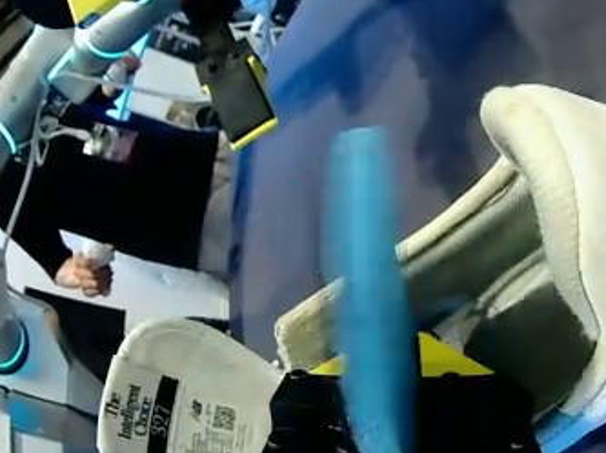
Measure point column 279, row 248 to point column 484, row 168, straight line.
(A) 0.300 metres
(B) 0.850 metres
(C) 1.431 metres
(D) 0.505 metres
Answer: (A) 0.300 metres
What's the depth to point column 506, row 233?
(A) 0.223 metres
(B) 0.104 metres
(C) 0.152 metres
Answer: (B) 0.104 metres
distance point column 506, row 233 and point column 577, row 452
(A) 0.061 metres
(B) 0.113 metres
Answer: (B) 0.113 metres
How far off is point column 534, row 71 from point column 173, row 362?
(A) 0.055 metres
(B) 0.229 metres
(C) 0.027 metres
(D) 0.112 metres
Answer: (B) 0.229 metres
Measured from the camera, is point column 279, row 248 farther than point column 577, row 452?
(A) No
(B) Yes
Answer: (B) Yes
